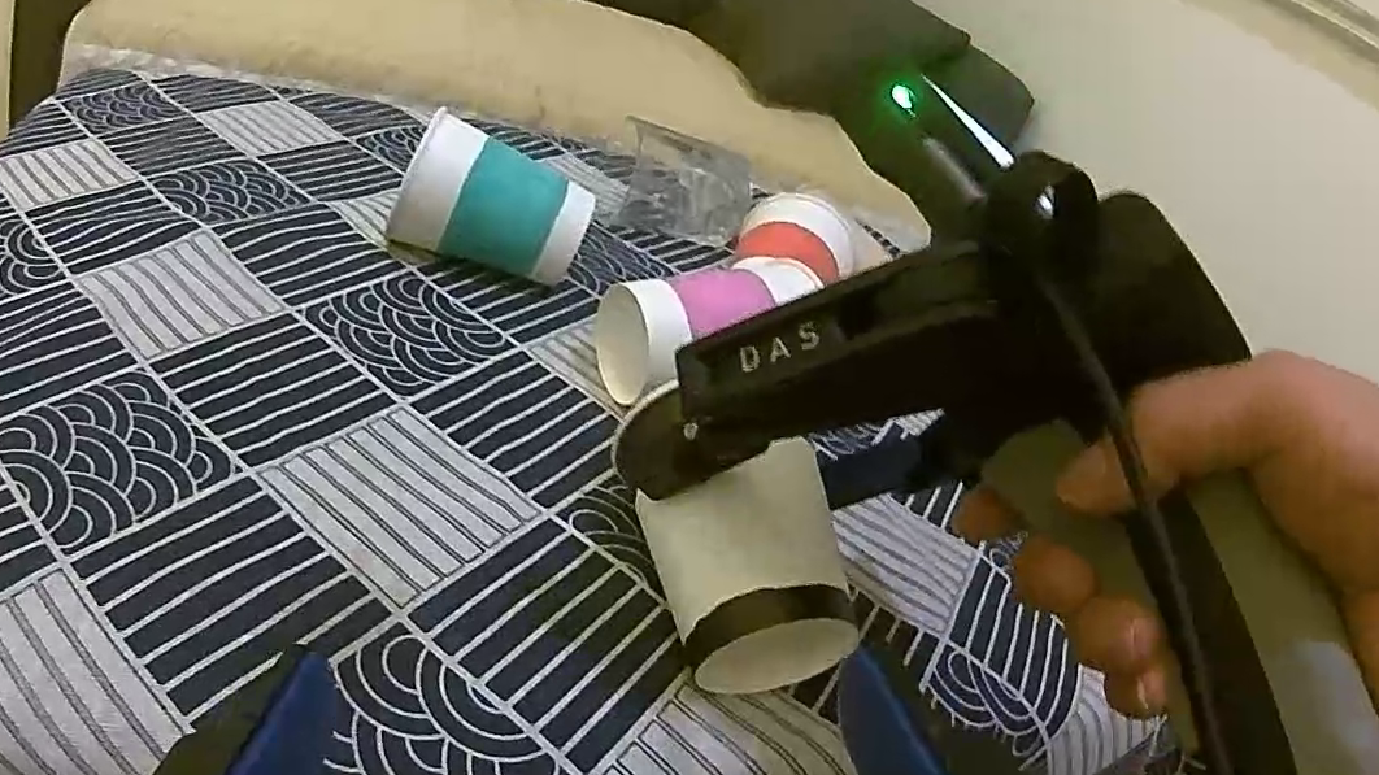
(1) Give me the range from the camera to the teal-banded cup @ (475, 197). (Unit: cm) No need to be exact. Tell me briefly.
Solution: Around 37 centimetres.
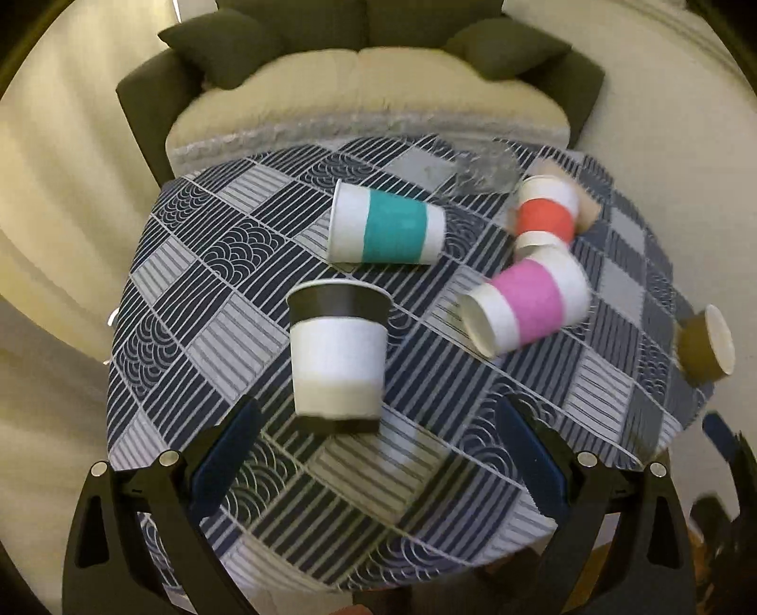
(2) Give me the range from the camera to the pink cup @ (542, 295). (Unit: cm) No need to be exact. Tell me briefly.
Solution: Around 19 centimetres.
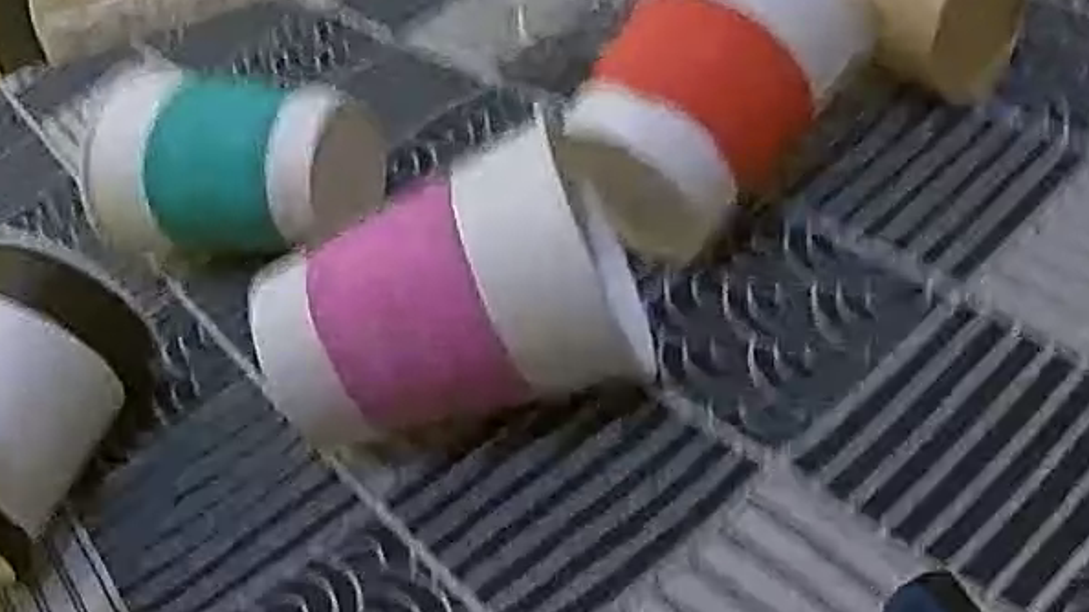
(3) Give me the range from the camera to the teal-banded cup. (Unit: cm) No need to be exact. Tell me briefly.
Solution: Around 38 centimetres.
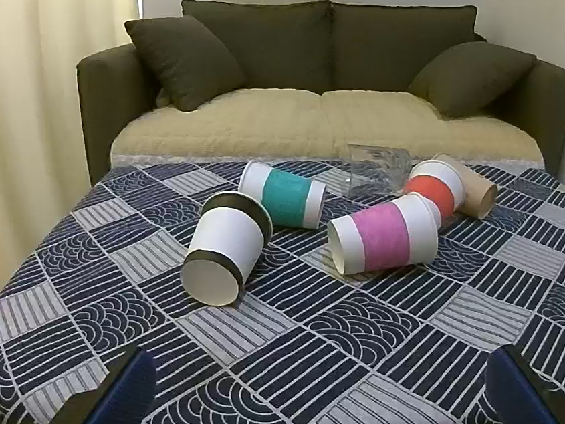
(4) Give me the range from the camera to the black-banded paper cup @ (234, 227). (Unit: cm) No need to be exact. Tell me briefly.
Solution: Around 36 centimetres.
